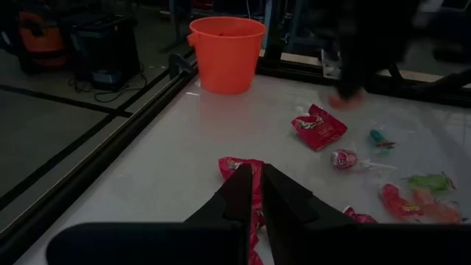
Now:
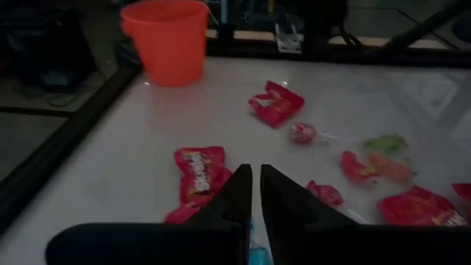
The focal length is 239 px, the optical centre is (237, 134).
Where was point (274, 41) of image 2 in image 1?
[320, 66]
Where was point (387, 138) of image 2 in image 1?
[434, 177]
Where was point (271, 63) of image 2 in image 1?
[314, 87]
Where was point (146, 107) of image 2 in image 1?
[194, 114]
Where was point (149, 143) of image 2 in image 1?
[195, 148]
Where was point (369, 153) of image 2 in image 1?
[413, 190]
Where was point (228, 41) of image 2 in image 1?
[275, 61]
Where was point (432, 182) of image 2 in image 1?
out of view
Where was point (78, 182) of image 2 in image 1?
[130, 175]
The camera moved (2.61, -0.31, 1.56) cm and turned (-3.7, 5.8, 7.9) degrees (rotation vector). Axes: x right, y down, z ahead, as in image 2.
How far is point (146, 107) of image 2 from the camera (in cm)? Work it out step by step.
In image 1: (194, 114)
Lens distortion: small
With the camera's turn undone = (194, 114) rotated by (3.7, -5.8, -7.9) degrees = (165, 106)
Parallax in x = 165 - 146 = 19 px
Pixels from centre = 165 - 237 = -72 px
Depth = (focal length * move right - pixels from centre * move ahead) / parallax = (239 * 2.61 - (-72) * 1.56) / 19 = (623.79 - (-112.32)) / 19 = 736.11 / 19 = 38.7 cm
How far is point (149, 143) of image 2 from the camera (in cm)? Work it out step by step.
In image 1: (195, 148)
Lens distortion: small
With the camera's turn undone = (195, 148) rotated by (3.7, -5.8, -7.9) degrees = (171, 140)
Parallax in x = 171 - 149 = 22 px
Pixels from centre = 171 - 237 = -66 px
Depth = (focal length * move right - pixels from centre * move ahead) / parallax = (239 * 2.61 - (-66) * 1.56) / 22 = (623.79 - (-102.96)) / 22 = 726.75 / 22 = 33.0 cm
